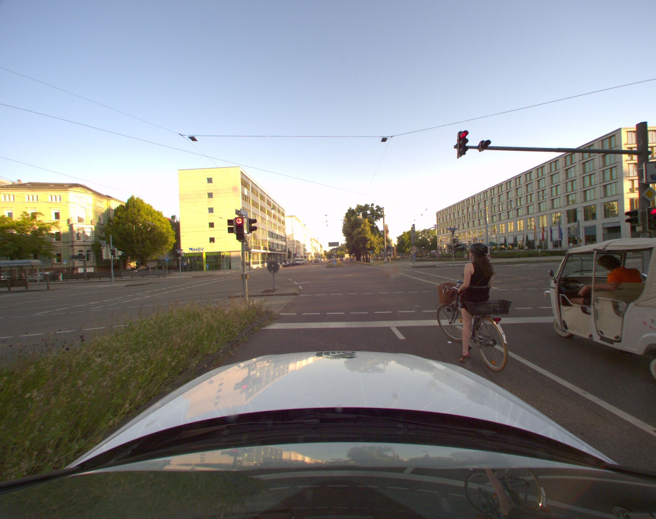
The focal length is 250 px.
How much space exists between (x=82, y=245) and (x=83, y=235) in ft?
6.01

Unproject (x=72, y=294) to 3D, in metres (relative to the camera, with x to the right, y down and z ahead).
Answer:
(-17.72, 2.47, 16.71)

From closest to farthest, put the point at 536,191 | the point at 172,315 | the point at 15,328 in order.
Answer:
the point at 172,315
the point at 15,328
the point at 536,191

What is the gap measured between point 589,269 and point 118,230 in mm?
58800

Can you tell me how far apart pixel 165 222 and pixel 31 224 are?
727 inches

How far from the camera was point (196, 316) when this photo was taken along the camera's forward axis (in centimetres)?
617

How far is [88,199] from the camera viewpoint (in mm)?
47424

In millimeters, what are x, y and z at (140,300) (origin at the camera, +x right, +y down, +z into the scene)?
(-9867, 2152, 12579)

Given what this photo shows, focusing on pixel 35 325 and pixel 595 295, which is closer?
pixel 595 295

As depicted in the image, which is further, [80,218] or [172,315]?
[80,218]

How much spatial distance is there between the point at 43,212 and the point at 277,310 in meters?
63.4

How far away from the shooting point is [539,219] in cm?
6369

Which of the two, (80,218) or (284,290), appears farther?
(80,218)

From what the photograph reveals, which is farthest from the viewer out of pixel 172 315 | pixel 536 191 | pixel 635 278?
pixel 536 191

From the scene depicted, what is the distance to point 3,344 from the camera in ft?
18.8

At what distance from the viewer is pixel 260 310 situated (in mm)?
6835

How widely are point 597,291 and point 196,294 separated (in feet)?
49.5

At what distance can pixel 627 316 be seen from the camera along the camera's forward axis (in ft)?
10.2

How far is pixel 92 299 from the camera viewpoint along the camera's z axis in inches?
555

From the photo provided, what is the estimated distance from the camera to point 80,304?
40.7 ft

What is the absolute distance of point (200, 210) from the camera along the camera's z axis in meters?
54.7

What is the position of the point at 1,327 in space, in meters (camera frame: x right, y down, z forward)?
(-10.74, 2.23, 7.98)

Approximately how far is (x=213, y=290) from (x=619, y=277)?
53.5 ft
